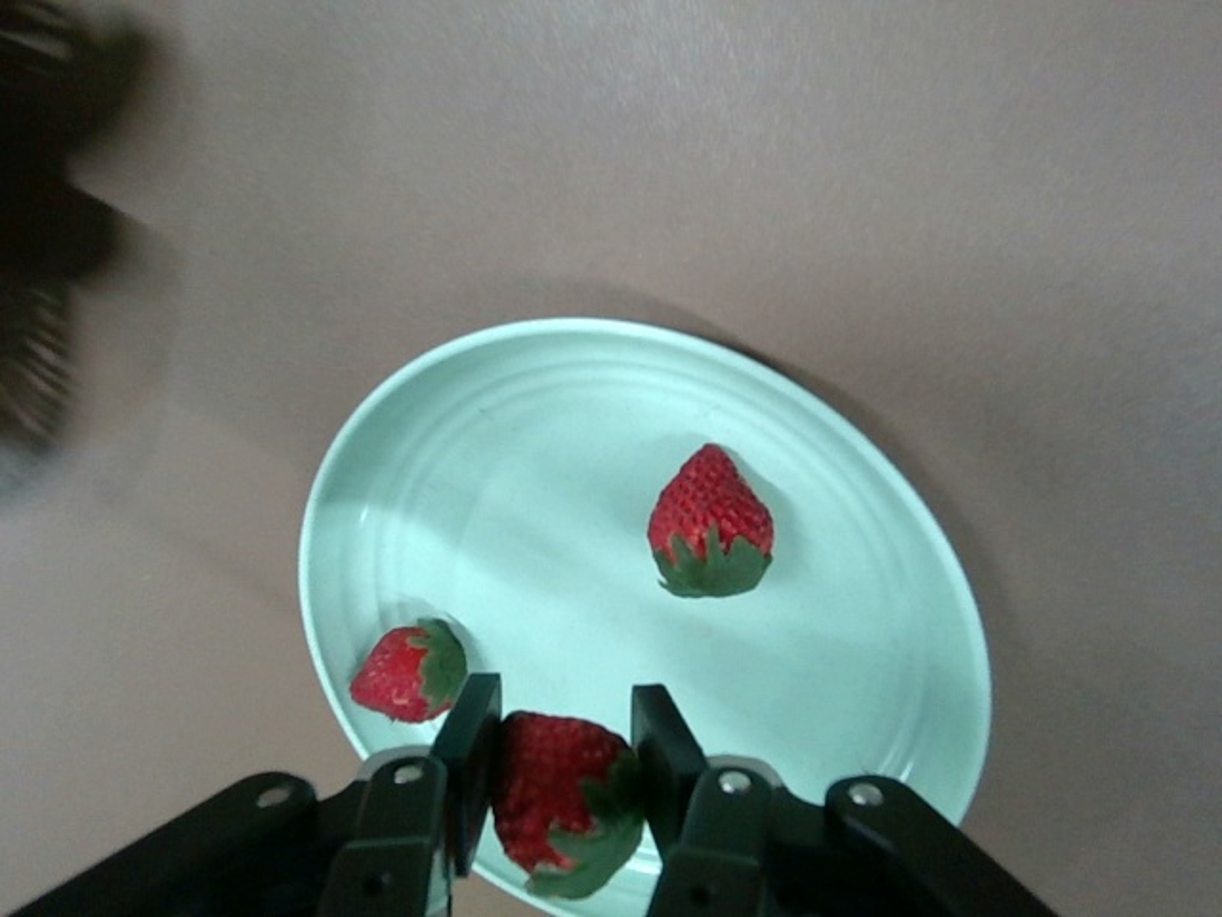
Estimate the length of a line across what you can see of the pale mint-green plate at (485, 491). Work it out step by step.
True span ≈ 18.2 cm
Opposite edges: (305, 518), (969, 591)
Apparent span = sqrt((969 - 305)^2 + (591 - 518)^2) = 668 px
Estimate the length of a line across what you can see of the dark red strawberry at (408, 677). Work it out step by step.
True span ≈ 3.3 cm
Opposite edges: (390, 716), (438, 619)
Apparent span = sqrt((438 - 390)^2 + (716 - 619)^2) = 108 px
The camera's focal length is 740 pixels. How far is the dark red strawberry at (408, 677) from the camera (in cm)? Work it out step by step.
Distance from the camera = focal length * true span / apparent span = 740 * 3.3 / 108 = 22.6 cm
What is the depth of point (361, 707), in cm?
24.9
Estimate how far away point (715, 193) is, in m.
0.181
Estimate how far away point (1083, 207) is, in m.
0.159
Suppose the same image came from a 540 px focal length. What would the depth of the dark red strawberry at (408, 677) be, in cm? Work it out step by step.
Distance from the camera = focal length * true span / apparent span = 540 * 3.3 / 108 = 16.5 cm
